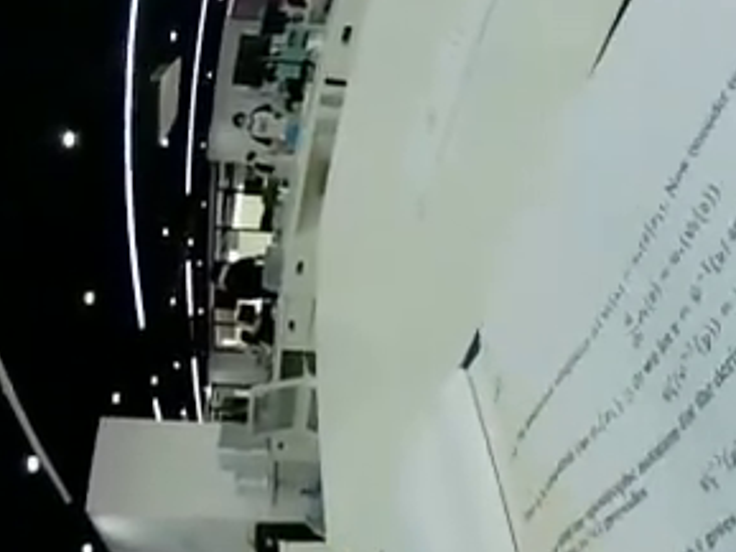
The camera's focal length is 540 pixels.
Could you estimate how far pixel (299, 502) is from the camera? Depth: 390.1cm.
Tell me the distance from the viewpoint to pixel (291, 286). Approximately 277.6cm.
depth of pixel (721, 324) It's 5.7cm away.
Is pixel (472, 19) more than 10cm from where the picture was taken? yep
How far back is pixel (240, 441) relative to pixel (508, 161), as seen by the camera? I'd say 335.1cm.
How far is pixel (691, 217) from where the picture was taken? 6.5cm.
